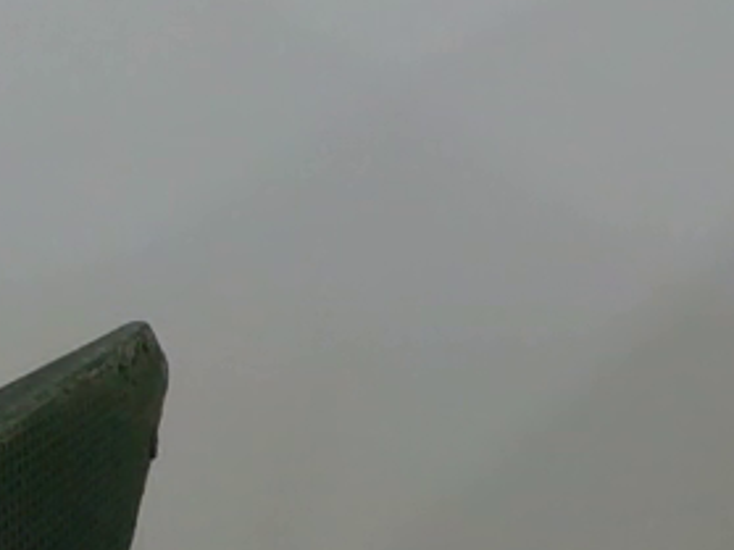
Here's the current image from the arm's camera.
Compute the depth of the surface at x=493, y=367 in camera coordinates. Answer in cm. Answer: approximately 61.8 centimetres
Compute the depth of the surface at x=403, y=198 in camera coordinates. Answer in cm. Answer: approximately 58.0 centimetres
Compute the depth of the surface at x=356, y=153 in camera coordinates. Answer in cm. Answer: approximately 57.1 centimetres
Compute the depth of the surface at x=732, y=106 in camera coordinates. Answer in cm. Answer: approximately 56.0 centimetres
Compute the depth of the surface at x=506, y=309 in camera coordinates. Answer in cm. Answer: approximately 60.4 centimetres
Compute the depth of the surface at x=406, y=138 in camera coordinates. Answer in cm. Answer: approximately 56.7 centimetres
Let me know the depth of the surface at x=248, y=290. Answer in cm. Answer: approximately 59.9 centimetres
